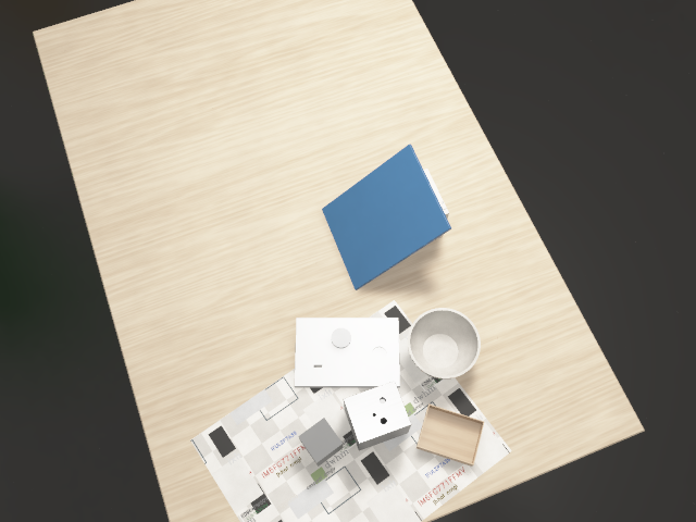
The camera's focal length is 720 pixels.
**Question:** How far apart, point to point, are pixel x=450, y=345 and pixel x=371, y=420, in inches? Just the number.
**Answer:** 8

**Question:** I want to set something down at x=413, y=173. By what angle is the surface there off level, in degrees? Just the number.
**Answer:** 38

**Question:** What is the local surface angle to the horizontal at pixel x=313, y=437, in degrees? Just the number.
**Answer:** 0

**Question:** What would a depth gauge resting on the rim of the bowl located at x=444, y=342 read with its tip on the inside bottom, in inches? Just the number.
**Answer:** 2

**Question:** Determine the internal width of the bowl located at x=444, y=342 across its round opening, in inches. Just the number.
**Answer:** 4

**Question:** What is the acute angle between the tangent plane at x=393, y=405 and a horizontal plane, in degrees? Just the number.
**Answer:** 0

